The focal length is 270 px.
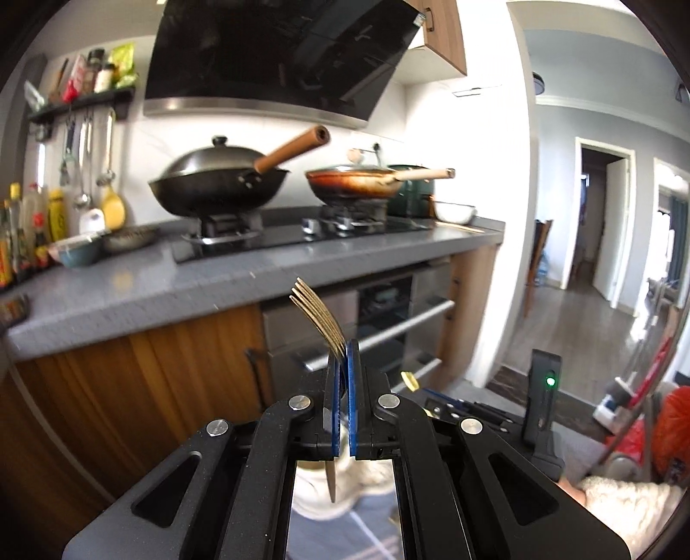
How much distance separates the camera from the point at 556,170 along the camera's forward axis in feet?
7.570

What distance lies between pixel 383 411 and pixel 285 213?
37.09 inches

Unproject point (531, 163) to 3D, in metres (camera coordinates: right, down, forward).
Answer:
(0.776, -0.506, 0.822)

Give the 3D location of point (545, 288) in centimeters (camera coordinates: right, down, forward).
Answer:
(251.0, 4.8, 263.3)

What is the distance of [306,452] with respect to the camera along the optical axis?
65 millimetres

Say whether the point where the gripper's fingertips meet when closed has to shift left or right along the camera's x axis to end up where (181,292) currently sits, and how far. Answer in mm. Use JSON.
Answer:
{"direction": "left", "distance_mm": 208}

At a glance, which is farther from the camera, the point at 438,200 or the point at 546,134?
the point at 546,134

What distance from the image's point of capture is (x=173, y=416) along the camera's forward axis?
34.3 centimetres

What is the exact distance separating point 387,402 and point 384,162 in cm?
130.5

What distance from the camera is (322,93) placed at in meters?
0.787

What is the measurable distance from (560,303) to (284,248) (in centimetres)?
303.7

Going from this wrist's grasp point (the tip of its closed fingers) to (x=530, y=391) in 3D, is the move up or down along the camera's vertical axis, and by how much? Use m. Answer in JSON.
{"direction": "down", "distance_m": 0.050}

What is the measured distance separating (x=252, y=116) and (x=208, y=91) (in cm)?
21.0

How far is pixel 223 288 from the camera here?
1.083 feet

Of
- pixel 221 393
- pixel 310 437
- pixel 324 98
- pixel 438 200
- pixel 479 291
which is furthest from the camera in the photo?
pixel 438 200

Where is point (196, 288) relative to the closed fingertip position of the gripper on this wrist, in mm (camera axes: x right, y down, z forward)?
(-191, -30, 174)

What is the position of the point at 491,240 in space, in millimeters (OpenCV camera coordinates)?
(555, -167, 891)

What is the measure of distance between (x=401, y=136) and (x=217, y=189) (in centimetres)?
113.0

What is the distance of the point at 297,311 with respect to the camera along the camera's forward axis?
45.4 cm

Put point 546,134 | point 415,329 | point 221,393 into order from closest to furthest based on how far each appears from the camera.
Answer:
point 221,393, point 415,329, point 546,134

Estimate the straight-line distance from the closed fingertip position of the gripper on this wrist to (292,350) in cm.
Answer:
36.7

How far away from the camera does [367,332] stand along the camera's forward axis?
1.961 feet

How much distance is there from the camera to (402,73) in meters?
0.998

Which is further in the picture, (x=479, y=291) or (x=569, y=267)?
(x=569, y=267)

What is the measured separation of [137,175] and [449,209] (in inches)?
45.22

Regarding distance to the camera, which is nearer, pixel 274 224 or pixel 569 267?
pixel 274 224

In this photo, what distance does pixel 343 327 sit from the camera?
53.9 cm
